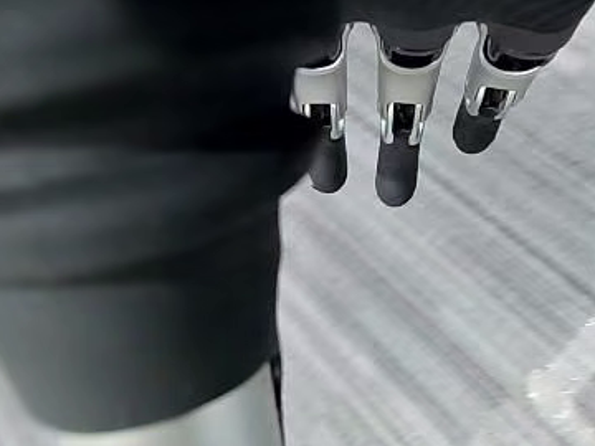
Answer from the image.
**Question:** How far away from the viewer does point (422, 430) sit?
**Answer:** Around 0.585 m.

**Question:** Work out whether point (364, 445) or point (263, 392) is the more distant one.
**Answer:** Point (364, 445).

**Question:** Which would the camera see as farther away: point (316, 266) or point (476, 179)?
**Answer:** Point (316, 266).

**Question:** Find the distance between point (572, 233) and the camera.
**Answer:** Around 0.500 m.

